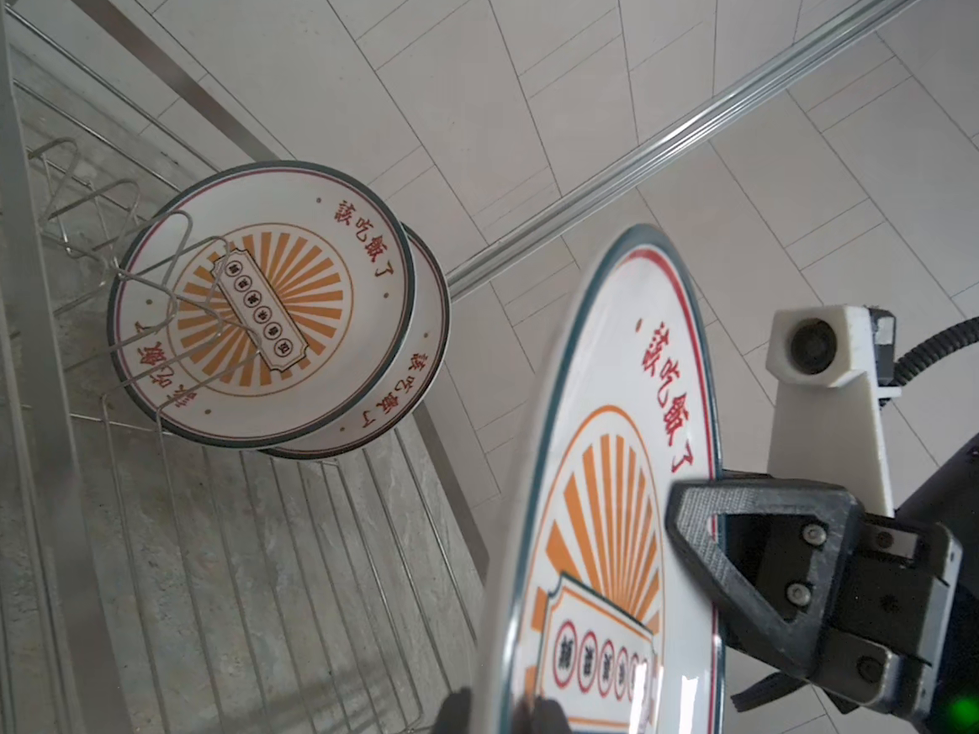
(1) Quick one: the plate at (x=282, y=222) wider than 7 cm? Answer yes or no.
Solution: yes
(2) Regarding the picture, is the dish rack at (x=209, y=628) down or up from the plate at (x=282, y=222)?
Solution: down
